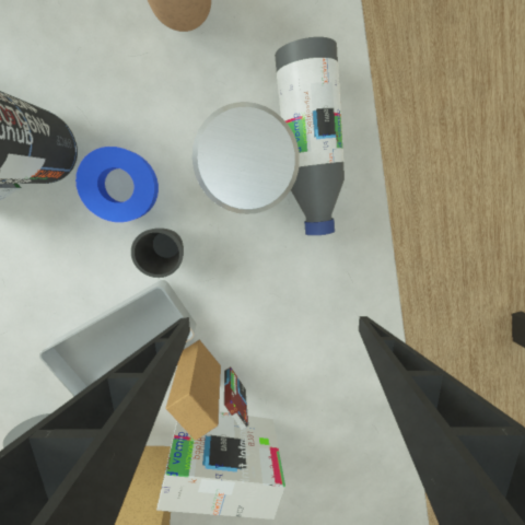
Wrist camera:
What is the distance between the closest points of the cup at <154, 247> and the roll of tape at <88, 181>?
17 mm
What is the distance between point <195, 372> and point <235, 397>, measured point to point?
60 mm
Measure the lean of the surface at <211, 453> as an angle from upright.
0°
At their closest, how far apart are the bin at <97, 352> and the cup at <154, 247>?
19 mm
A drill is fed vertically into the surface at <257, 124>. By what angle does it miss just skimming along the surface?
90°
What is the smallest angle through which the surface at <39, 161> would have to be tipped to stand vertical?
0°
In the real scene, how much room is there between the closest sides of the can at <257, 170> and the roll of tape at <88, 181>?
47 mm
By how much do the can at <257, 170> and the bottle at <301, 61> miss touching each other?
5 mm
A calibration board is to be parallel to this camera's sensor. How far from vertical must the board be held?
75°
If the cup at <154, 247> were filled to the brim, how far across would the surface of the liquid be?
39 mm
